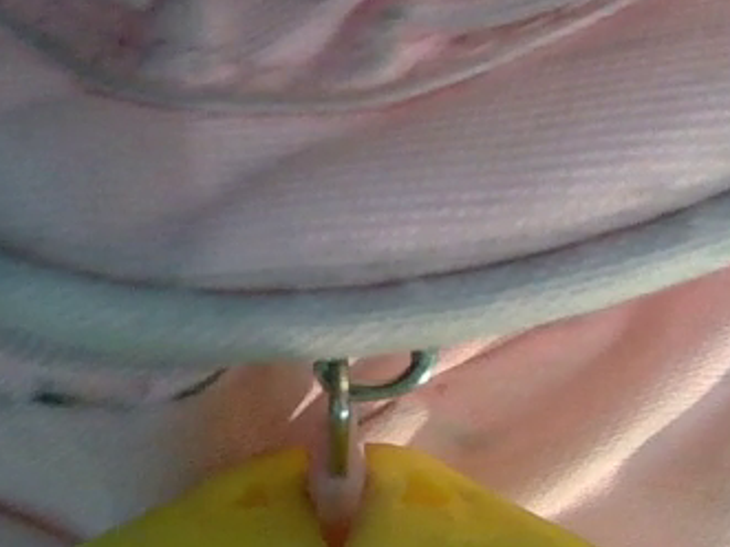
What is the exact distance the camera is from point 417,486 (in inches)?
3.26

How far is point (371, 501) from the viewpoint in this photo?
8.0 centimetres

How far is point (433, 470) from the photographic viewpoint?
8.7 centimetres

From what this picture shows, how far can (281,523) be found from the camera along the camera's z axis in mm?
76

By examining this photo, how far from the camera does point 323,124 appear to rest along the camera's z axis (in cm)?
7.8

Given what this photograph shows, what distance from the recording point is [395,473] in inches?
3.40

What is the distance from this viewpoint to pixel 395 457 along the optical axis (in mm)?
90

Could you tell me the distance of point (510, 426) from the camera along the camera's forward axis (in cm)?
10.9
